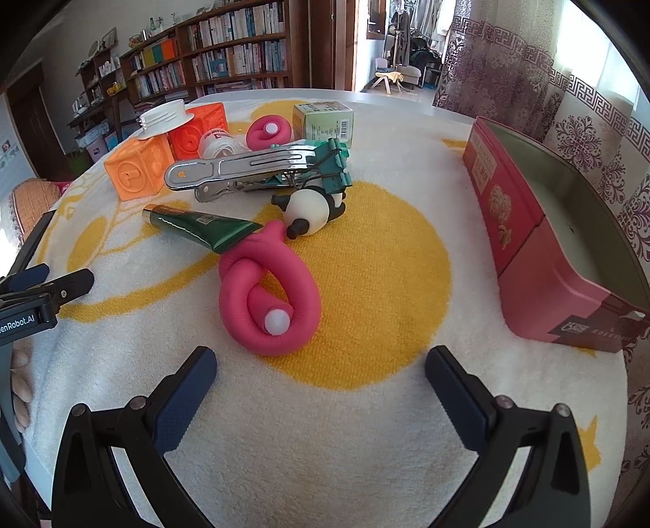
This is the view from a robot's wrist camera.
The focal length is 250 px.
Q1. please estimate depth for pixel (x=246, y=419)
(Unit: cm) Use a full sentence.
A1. Pixel (x=246, y=419) is at a depth of 9.4 centimetres.

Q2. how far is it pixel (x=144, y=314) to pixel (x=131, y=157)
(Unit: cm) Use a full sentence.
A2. Measured in 3D, the distance from pixel (x=144, y=314) to pixel (x=131, y=157) is 15.7 centimetres.

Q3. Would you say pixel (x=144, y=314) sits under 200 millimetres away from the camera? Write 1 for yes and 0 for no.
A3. 1

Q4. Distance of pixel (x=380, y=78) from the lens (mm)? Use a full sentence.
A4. Along the camera's viewing axis, pixel (x=380, y=78) is 2434 millimetres out.

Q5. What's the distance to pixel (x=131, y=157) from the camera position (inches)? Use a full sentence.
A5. From the lens, pixel (x=131, y=157) is about 6.4 inches away.

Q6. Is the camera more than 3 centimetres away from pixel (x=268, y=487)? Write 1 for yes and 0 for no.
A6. 1

